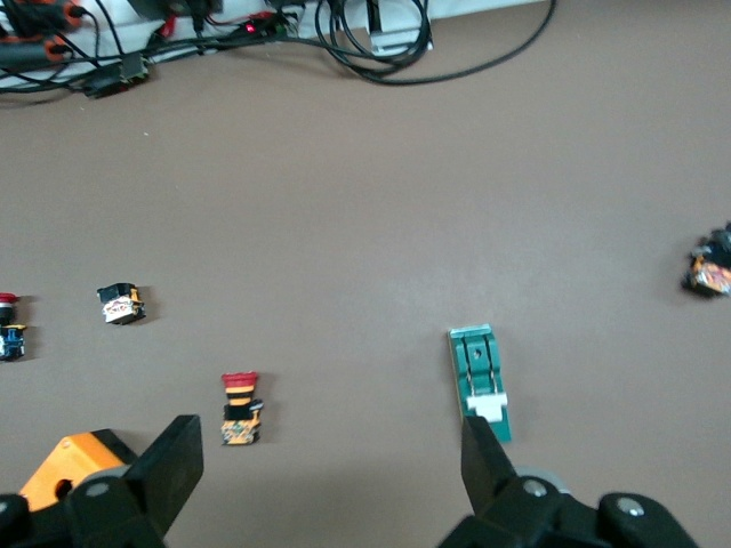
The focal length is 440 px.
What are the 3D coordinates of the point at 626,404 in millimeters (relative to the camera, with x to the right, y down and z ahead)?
(267, 131, 455)

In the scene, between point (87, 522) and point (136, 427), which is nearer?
point (87, 522)

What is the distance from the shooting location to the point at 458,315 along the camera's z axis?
0.491 meters

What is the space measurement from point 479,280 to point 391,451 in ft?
0.687

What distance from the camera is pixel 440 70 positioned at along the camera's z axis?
21.66 inches

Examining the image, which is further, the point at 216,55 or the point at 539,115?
the point at 216,55

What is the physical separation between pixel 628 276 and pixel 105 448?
0.594 metres

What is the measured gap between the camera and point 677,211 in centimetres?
49.0

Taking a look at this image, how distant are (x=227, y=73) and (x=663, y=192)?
55.2 centimetres

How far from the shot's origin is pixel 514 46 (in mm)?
546

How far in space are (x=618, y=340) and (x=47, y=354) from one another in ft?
2.157

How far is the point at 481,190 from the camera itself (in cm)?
51.7

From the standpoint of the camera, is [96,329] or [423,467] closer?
[423,467]

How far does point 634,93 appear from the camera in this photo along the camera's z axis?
0.521 metres

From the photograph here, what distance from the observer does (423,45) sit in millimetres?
552

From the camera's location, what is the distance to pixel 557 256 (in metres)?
0.493

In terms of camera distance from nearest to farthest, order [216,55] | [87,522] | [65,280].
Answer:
[87,522] < [65,280] < [216,55]

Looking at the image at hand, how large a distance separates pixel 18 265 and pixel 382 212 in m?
0.465

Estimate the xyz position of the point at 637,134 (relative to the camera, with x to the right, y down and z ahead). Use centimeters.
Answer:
(31.4, -16.9, 51.2)

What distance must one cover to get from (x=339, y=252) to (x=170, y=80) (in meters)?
0.335

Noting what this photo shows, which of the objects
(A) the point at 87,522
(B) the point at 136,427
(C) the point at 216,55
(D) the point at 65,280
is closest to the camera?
(A) the point at 87,522

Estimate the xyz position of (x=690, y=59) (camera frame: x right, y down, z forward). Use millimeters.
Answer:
(382, -260, 522)

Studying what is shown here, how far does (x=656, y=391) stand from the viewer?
17.91 inches
